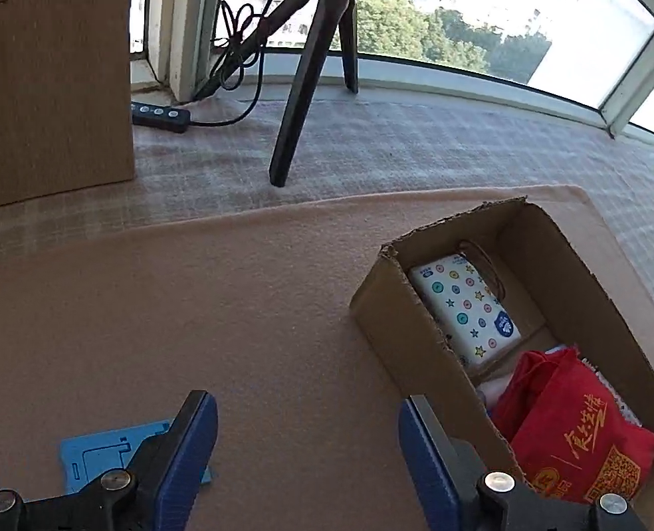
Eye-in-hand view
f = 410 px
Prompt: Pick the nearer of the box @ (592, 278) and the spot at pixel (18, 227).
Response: spot at pixel (18, 227)

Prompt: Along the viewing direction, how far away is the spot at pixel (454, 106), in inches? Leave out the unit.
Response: 20.0

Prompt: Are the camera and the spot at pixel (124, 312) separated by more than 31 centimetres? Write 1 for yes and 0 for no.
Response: 0

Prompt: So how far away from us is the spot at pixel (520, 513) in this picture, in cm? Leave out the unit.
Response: 6.3

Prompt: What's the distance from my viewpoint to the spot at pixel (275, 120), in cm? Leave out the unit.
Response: 37.0

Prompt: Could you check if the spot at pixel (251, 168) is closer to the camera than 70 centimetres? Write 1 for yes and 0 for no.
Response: 1

